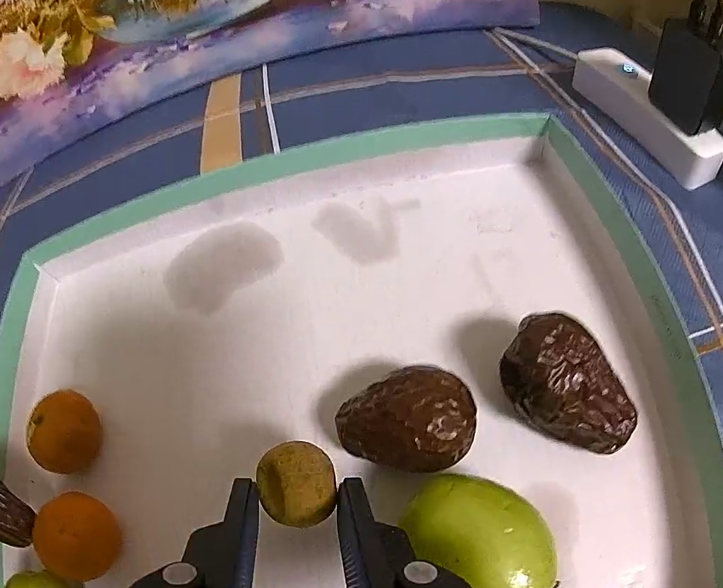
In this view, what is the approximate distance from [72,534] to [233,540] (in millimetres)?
86

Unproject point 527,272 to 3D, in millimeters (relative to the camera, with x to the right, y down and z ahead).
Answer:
(71, -11, 178)

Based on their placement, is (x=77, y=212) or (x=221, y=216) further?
(x=77, y=212)

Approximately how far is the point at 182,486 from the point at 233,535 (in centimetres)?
7.7

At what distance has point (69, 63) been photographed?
0.269 m

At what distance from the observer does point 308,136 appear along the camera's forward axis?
243 millimetres

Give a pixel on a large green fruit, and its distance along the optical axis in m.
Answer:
(479, 549), 0.093 m

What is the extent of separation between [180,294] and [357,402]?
0.107m

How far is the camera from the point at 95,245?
0.202 metres

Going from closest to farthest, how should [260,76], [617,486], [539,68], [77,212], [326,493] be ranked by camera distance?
[326,493]
[617,486]
[77,212]
[539,68]
[260,76]

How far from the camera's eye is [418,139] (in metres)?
0.198

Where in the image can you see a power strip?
[650, 116]

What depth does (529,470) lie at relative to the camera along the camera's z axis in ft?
0.442

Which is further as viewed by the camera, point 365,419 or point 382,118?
point 382,118

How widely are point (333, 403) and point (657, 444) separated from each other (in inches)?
5.10

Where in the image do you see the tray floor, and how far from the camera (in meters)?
(366, 290), 0.181 meters

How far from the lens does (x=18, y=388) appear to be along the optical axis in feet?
0.539

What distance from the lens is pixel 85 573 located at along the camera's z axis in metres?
0.107

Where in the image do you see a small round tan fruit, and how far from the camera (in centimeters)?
(296, 483), 10.5 centimeters

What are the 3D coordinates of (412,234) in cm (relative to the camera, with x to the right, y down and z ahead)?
(2.3, -2.7, 19.4)

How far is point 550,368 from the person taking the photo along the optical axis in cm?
12.3
